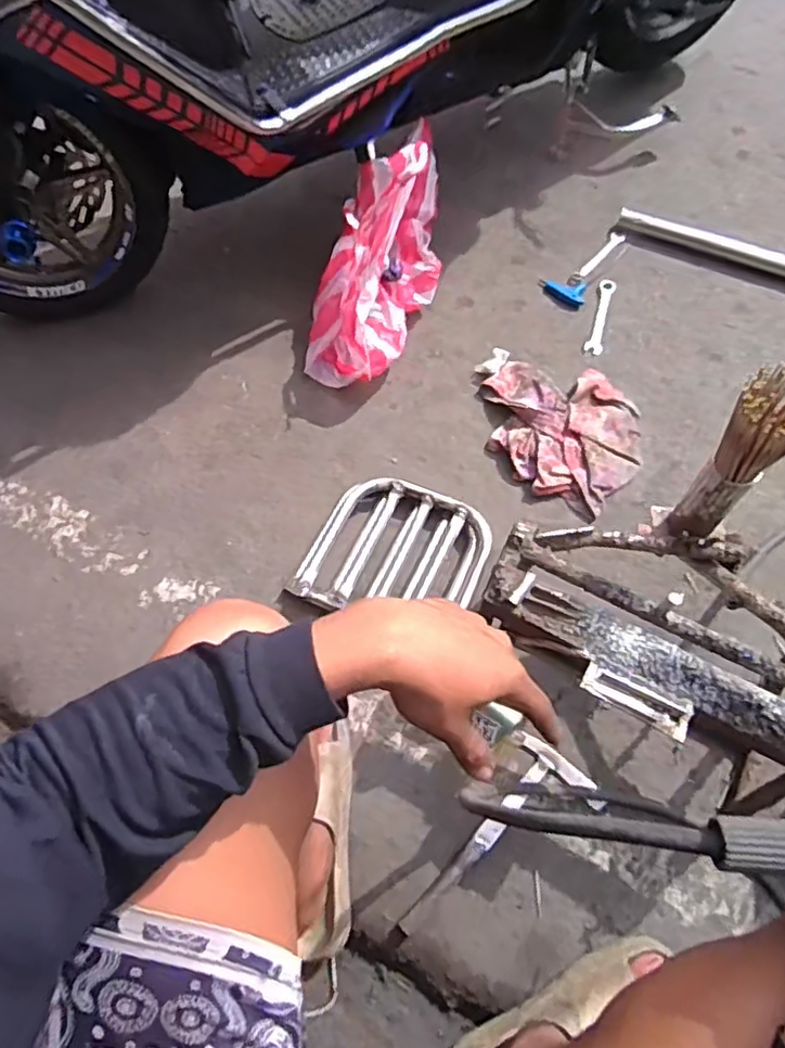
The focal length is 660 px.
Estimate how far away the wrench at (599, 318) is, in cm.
123.9
